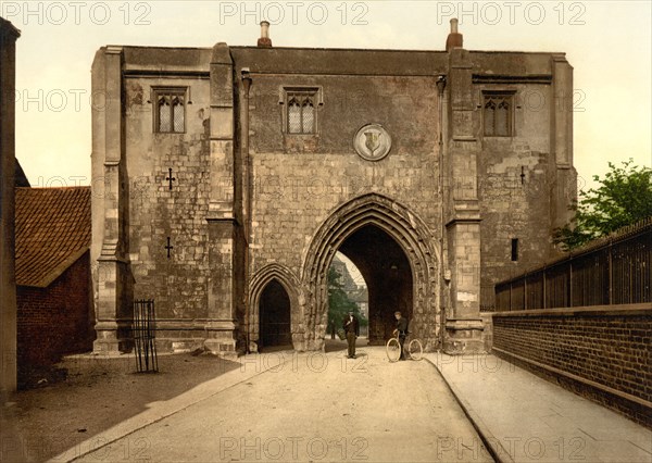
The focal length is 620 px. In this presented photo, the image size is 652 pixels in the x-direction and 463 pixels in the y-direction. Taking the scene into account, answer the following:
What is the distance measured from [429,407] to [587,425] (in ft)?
9.03

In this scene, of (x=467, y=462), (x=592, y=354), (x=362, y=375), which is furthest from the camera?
(x=362, y=375)

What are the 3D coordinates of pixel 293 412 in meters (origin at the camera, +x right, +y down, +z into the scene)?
(-0.49, 2.78, 9.61)

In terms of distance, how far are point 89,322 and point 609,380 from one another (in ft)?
50.6

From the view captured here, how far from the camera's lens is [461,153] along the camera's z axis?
19.4 m

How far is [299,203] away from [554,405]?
12165 millimetres

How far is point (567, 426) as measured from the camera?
784 cm

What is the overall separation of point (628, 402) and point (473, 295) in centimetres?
1071

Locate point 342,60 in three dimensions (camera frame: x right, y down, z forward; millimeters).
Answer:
(549, -5581, 20375)

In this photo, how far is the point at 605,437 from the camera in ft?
23.6

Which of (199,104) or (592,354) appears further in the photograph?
(199,104)

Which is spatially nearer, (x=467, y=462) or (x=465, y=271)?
(x=467, y=462)

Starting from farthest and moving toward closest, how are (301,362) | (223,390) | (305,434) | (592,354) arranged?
(301,362) > (223,390) > (592,354) > (305,434)

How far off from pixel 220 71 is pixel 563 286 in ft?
40.5

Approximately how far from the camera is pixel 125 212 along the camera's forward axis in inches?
777

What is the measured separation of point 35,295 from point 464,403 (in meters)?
11.2

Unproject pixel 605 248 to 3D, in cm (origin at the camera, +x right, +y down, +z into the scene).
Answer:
(431, 26, 962)

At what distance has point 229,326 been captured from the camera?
18.5 meters

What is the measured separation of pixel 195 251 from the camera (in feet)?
65.3

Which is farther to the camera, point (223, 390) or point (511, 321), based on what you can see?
point (511, 321)

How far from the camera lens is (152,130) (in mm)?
20141

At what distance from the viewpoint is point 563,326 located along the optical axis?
11219mm

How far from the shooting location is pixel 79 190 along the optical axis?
21828 mm
